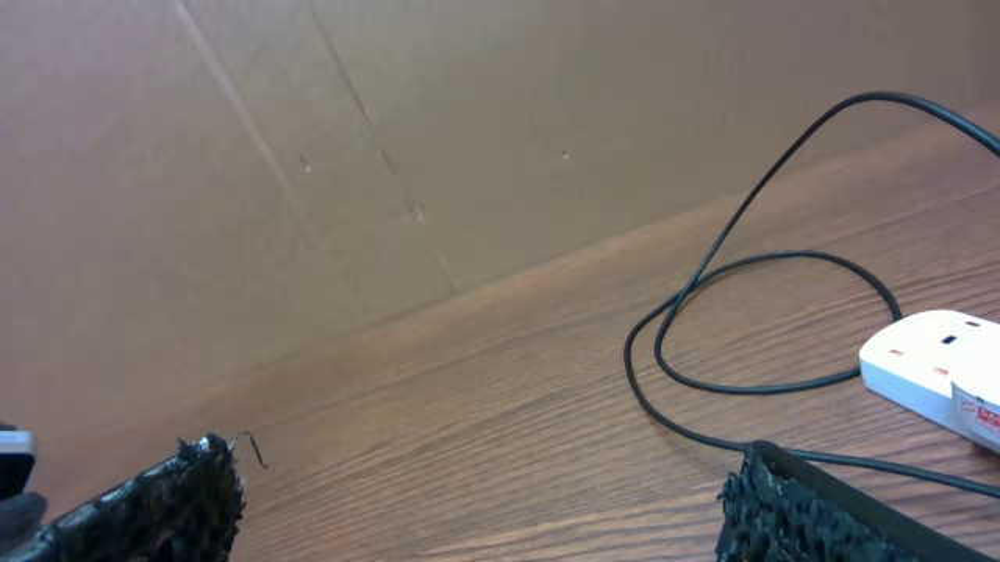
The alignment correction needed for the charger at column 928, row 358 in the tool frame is 23cm right and 8cm down.
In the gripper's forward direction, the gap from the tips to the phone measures 16cm.
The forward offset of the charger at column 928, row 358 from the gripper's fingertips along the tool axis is 15cm.
